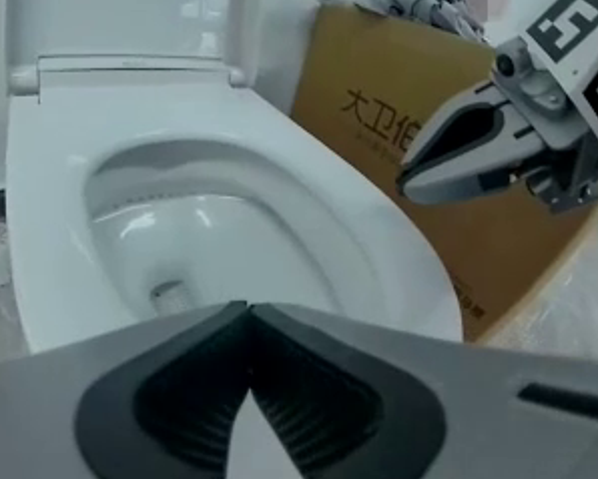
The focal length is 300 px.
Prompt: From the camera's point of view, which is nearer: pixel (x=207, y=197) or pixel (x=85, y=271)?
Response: Pixel (x=85, y=271)

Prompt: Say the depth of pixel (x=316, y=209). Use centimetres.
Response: 34.9 cm

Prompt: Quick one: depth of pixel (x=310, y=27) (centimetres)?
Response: 74.2 cm

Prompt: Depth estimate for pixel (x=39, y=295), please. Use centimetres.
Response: 13.7 cm

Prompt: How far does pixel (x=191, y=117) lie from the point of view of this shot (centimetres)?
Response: 36.1 cm

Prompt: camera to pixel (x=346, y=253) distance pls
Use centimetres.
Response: 31.8 cm

